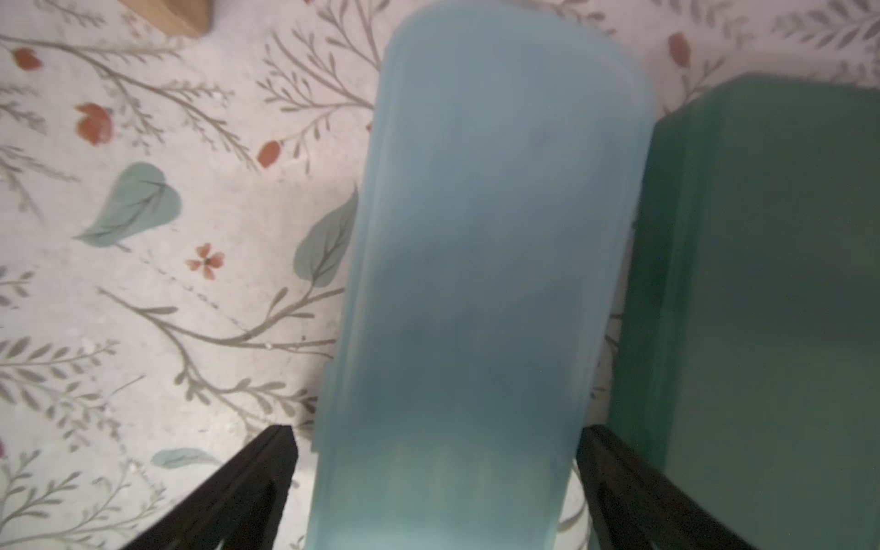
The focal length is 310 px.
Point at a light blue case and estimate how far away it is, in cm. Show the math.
Location: (514, 106)
Opposite edges: (352, 266), (607, 314)
Size in pixels = √((607 − 352)² + (314 − 266)²) = 259 px
True size ≈ 8.6 cm
Distance = focal length × true size ÷ size in pixels = 310 × 8.6 ÷ 259 = 10.3 cm
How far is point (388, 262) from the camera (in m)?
0.099
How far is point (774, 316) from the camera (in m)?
0.083
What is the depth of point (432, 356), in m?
0.103
